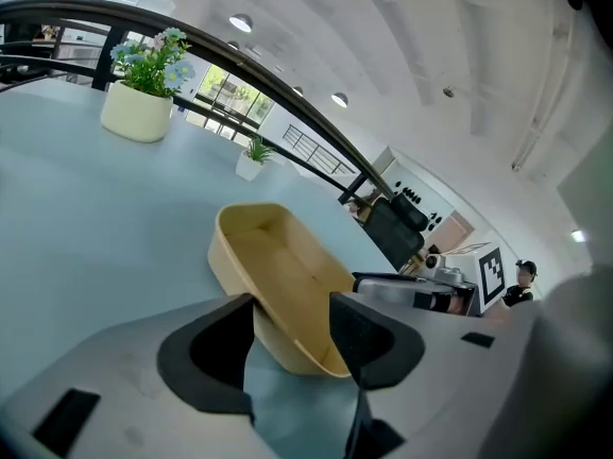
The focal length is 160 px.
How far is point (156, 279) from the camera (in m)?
0.100
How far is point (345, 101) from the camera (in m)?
3.583
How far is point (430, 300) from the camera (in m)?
0.109
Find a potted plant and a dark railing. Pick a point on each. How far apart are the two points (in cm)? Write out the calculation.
Potted plant: at (251, 160), depth: about 30.2 cm
Dark railing: at (312, 155), depth: about 558.4 cm
Difference in the image plane: about 222.7 cm
Depth difference = 558.4 - 30.2 = 528.2 cm
Straight-line distance = sqrt(difference in the image plane^2 + depth difference^2) = sqrt(222.7^2 + 528.2^2) = 573.2 cm
